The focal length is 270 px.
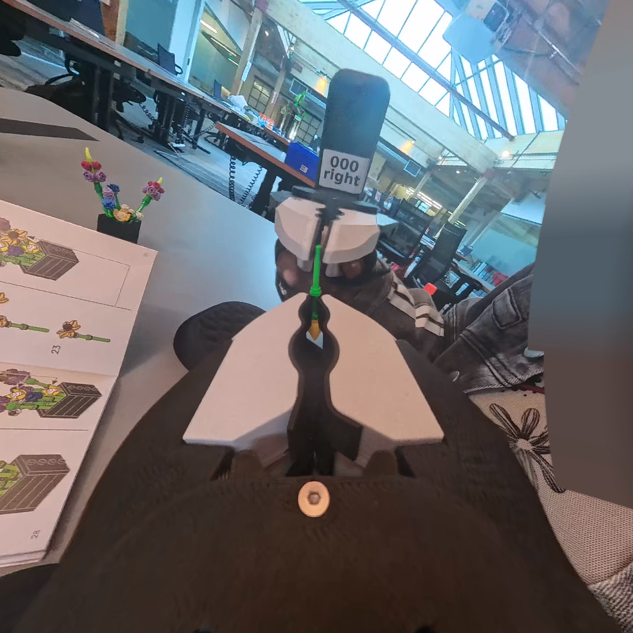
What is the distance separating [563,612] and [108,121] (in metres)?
3.81

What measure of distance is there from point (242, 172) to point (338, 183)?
5.06m

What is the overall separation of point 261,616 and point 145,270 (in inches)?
8.87

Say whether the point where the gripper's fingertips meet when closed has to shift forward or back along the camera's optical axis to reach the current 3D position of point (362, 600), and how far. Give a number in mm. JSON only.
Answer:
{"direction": "back", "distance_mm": 105}

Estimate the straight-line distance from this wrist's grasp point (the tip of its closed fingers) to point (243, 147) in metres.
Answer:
1.88

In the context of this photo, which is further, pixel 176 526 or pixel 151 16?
pixel 151 16

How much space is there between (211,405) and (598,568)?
0.605 feet

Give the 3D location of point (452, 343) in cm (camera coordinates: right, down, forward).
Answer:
(14.6, 2.8, 28.4)

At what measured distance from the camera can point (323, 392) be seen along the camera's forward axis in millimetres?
255

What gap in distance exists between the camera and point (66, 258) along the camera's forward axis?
0.18 m

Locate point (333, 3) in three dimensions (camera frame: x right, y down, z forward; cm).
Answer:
(31.9, -575.9, 489.1)

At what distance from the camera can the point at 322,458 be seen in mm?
212

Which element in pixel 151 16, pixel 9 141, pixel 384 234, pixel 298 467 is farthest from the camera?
pixel 151 16

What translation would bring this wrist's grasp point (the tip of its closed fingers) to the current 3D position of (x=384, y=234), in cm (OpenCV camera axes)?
(4.4, -4.3, 2.6)

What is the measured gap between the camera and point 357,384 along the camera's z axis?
7.8 centimetres

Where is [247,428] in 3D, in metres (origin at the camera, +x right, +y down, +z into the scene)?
(-0.017, 0.028, 0.066)

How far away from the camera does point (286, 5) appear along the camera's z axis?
495.3 cm

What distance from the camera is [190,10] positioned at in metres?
4.87

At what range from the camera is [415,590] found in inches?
1.54

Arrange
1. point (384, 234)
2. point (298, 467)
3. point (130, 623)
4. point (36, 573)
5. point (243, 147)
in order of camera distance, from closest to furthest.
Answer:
point (130, 623) < point (36, 573) < point (384, 234) < point (298, 467) < point (243, 147)

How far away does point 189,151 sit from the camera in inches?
155.40

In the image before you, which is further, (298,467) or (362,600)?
(298,467)

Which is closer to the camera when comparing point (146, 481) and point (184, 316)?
point (146, 481)

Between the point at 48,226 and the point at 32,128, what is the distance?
468mm

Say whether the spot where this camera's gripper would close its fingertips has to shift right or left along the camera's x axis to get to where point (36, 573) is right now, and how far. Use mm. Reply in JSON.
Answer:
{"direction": "left", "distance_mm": 107}

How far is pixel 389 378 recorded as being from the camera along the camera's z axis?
80mm

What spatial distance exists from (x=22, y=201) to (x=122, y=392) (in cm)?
27.8
